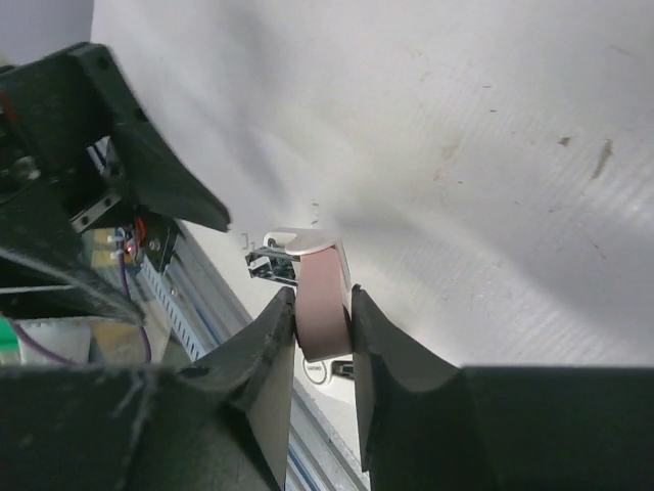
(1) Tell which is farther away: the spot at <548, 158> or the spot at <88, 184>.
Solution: spot at <88, 184>
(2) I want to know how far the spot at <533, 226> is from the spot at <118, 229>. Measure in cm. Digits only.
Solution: 53.5
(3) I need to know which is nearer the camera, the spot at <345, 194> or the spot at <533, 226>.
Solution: spot at <533, 226>
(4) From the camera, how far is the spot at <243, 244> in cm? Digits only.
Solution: 33.7
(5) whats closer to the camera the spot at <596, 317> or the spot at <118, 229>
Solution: spot at <596, 317>
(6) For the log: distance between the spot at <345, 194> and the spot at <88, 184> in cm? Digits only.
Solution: 16.4
